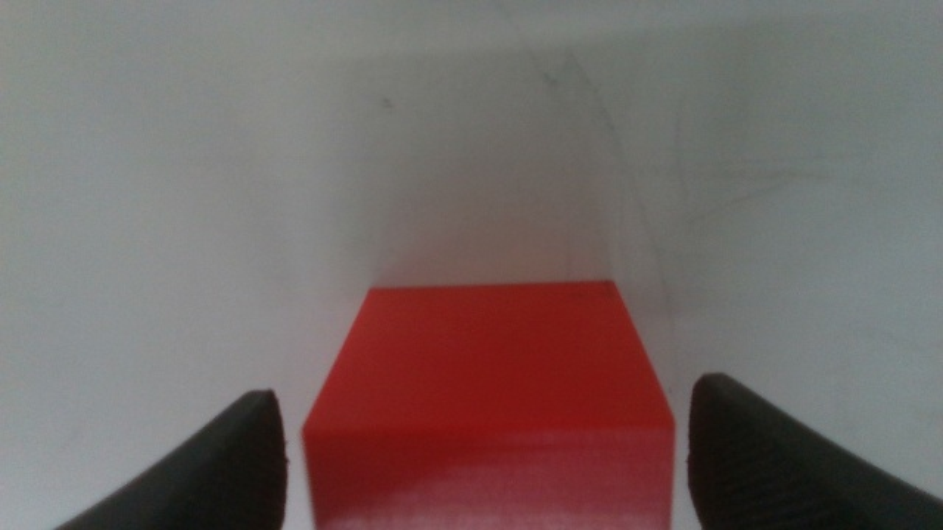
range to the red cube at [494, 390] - 0.108 meters
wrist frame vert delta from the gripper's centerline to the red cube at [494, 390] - Up 0.014 meters
